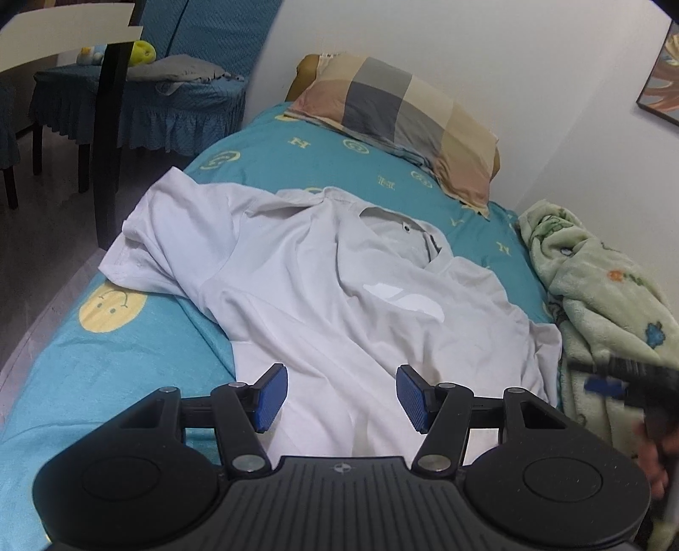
What is the distance between the spot at pixel column 251, row 205 and the spot at pixel column 334, row 32, measured point to point? Answer in millimetres. Digits only.
Answer:
1000
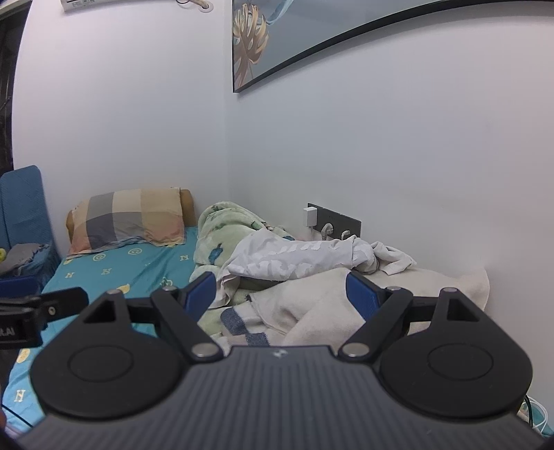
What is the distance between the spot at pixel column 360, row 232 and the spot at pixel column 410, row 151, measured point to point? Answer in millimetres. Digits only.
Answer:
258
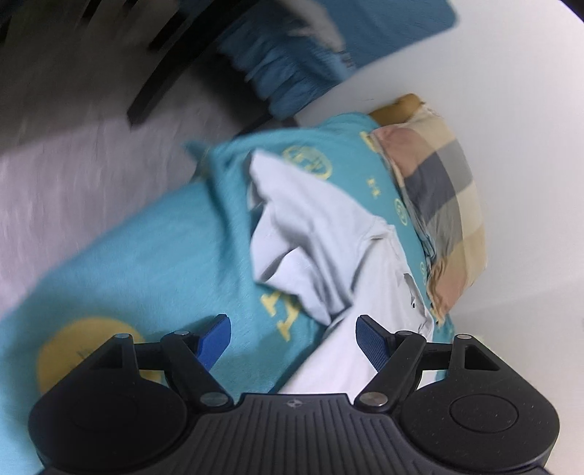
What is the distance between the spot at pixel column 492, row 143 and the spot at pixel column 527, row 215, measured point to point? Answer in millimetres. Digits only.
Answer:
350
